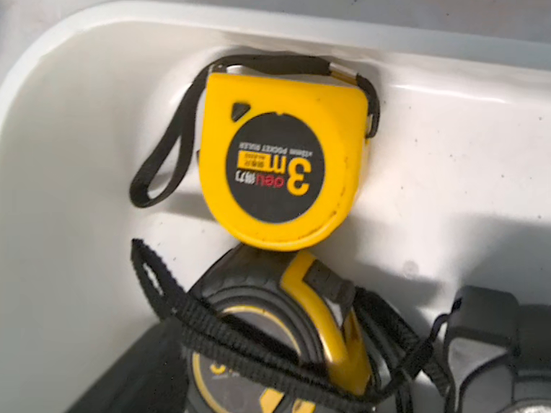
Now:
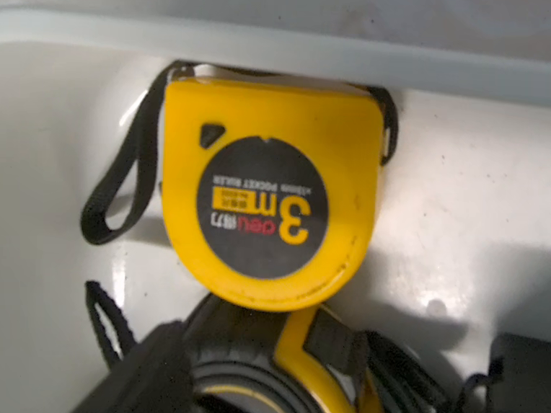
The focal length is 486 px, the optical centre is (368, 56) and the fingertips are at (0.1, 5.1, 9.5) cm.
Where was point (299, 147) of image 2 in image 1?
[305, 120]
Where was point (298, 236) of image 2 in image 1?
[301, 188]
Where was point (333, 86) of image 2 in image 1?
[332, 78]
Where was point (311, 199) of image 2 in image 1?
[312, 160]
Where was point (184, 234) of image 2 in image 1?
[215, 188]
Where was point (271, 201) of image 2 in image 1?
[282, 161]
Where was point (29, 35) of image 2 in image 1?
[136, 17]
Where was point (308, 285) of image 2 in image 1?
[307, 228]
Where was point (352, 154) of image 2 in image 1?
[344, 126]
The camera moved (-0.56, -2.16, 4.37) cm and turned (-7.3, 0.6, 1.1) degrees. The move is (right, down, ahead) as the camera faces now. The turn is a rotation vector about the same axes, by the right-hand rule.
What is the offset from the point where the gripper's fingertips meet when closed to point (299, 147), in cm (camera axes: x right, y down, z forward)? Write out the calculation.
Match in image 1: (305, 120)
Lens distortion: small
Without the rotation = (305, 120) rotated by (7.3, -0.6, -1.1) degrees = (301, 59)
Parallax in y = 59 - 147 = -88 px
Pixels from centre = 59 - 56 = 3 px
Depth = (focal length * move down - pixels from centre * move ahead) / parallax = (486 * (-2.16) - 3 * 4.37) / (-88) = (-1049.76 - 13.11) / (-88) = -1062.87 / (-88) = 12.1 cm
Right of the camera = (x - centre x) * depth / focal length = (299 - 368) * 12.1 / 486 = -1.7 cm
Down from the camera = (y - centre y) * depth / focal length = (147 - 56) * 12.1 / 486 = 2.3 cm
From the fingertips = (right, down, depth) - fingertips = (-1.7, 2.3, 12.1) - (0.1, 5.1, 9.5) = (-1.8, -2.8, 2.6) cm
Is that point where the fingertips would close? no
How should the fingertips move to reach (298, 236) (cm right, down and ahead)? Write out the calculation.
Match in image 1: (301, 188)
Lens distortion: small
Without the rotation = (301, 188) rotated by (7.3, -0.6, -1.1) degrees = (300, 125)
Parallax in y = 125 - 236 = -111 px
Pixels from centre = 125 - 56 = 69 px
Depth = (focal length * move down - pixels from centre * move ahead) / parallax = (486 * (-2.16) - 69 * 4.37) / (-111) = (-1049.76 - 301.53) / (-111) = -1351.29 / (-111) = 12.2 cm
Right of the camera ~ -1.7 cm
Down from the camera ~ 4.2 cm
From the fingertips = (right, down, depth) - fingertips = (-1.7, 4.2, 12.2) - (0.1, 5.1, 9.5) = (-1.8, -0.9, 2.7) cm
Is that point where the fingertips would close? no
